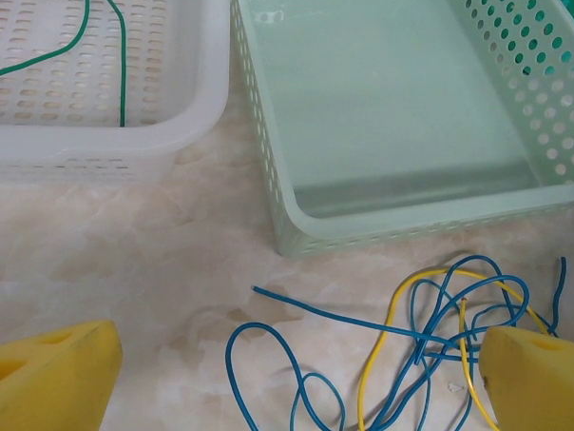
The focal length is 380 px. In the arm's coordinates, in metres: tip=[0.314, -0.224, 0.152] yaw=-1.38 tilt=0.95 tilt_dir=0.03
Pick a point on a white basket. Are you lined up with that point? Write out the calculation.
White basket: at (60, 131)
Where the gripper would land, going straight down: (245, 371)
Gap right in the image ≈ -0.085 m
Gap up in the image ≈ 0.076 m
Image right, in the arm's axes = (cos(yaw), sin(yaw)) = (cos(-1.38), sin(-1.38)) = (0.190, -0.982)
Image up, in the arm's axes = (-sin(yaw), cos(yaw)) = (0.982, 0.190)
Move = gap right × image right + gap up × image up = -0.085 × (0.190, -0.982) + 0.076 × (0.982, 0.190) = (0.058, 0.098) m
Goal = tip + move = (0.314, -0.224) + (0.058, 0.098) = (0.372, -0.126) m
Distance to move = √(0.058² + 0.098²) = 0.114 m
Lined up (within 0.02 m)? 0.114 ≥ 0.02, so no
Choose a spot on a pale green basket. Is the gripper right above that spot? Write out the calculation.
Pale green basket: at (423, 105)
Where the gripper would land, going straight down: (245, 371)
Gap right in the image ≈ 0.138 m
Gap up in the image ≈ 0.216 m
Image right, in the arm's axes = (cos(yaw), sin(yaw)) = (cos(-1.38), sin(-1.38)) = (0.190, -0.982)
Image up, in the arm's axes = (-sin(yaw), cos(yaw)) = (0.982, 0.190)
Move = gap right × image right + gap up × image up = 0.138 × (0.190, -0.982) + 0.216 × (0.982, 0.190) = (0.238, -0.094) m
Goal = tip + move = (0.314, -0.224) + (0.238, -0.094) = (0.552, -0.318) m
Distance to move = √(0.238² + (-0.094)²) = 0.256 m
Lined up (within 0.02 m)? 0.256 ≥ 0.02, so no
